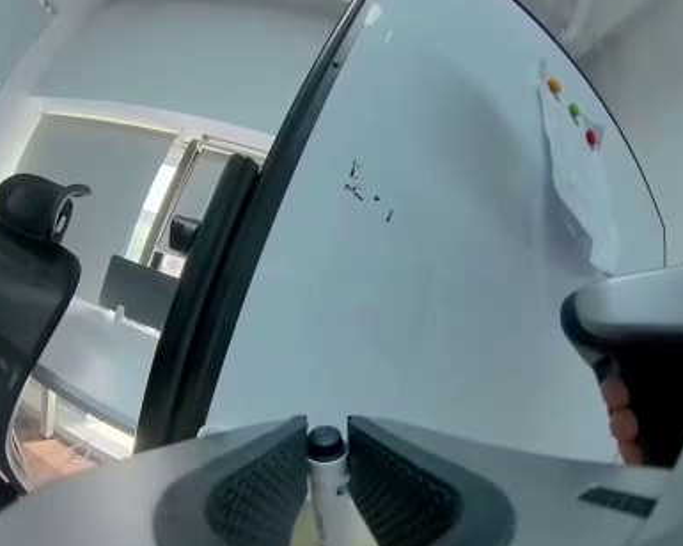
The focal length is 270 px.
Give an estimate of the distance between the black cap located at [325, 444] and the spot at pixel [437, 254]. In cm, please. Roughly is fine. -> 17 centimeters
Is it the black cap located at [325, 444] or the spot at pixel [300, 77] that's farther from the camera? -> the spot at pixel [300, 77]
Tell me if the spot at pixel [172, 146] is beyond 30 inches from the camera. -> yes
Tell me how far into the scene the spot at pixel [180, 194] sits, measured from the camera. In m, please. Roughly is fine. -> 1.22 meters
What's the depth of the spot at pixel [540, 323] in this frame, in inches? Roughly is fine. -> 10 inches
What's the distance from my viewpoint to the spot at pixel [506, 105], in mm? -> 258 millimeters
